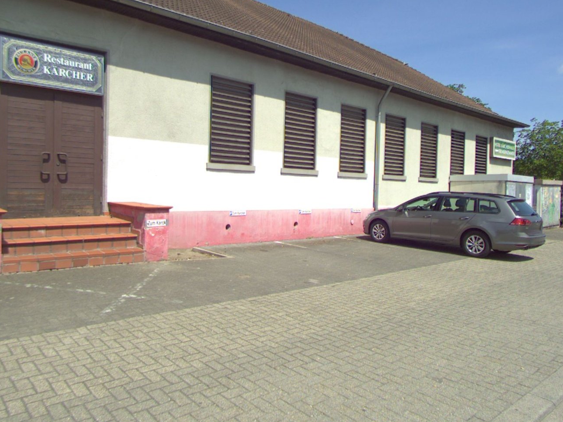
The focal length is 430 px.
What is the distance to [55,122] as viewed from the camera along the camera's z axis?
307 inches

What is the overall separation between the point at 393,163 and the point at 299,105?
16.7 ft

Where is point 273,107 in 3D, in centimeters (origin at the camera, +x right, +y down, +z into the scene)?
(-21, -266, 1145)

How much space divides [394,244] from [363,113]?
15.6 ft

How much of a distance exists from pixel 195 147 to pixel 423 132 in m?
10.5

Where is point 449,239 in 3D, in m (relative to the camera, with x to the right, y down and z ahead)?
(4.11, 0.67, 10.99)

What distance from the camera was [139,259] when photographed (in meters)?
7.37

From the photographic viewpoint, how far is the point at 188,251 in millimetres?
9768

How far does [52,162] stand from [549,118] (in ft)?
103

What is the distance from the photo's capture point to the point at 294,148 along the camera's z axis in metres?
12.2

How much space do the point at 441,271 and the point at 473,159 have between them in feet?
43.5

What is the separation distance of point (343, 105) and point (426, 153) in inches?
212

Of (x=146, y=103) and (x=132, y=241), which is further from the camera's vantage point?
(x=146, y=103)

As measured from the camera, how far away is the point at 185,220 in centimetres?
978

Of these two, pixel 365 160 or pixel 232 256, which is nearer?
pixel 232 256

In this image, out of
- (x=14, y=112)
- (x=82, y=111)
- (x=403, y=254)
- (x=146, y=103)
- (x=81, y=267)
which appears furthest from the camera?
(x=403, y=254)

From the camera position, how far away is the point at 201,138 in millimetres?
10000

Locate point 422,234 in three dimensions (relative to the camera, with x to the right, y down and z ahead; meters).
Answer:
(3.63, 0.59, 11.52)

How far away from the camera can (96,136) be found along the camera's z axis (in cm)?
837

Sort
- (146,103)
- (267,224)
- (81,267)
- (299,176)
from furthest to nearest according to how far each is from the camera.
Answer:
(299,176), (267,224), (146,103), (81,267)

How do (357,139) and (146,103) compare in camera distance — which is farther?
(357,139)

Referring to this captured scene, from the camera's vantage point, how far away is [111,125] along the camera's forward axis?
335 inches

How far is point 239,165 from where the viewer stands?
424 inches
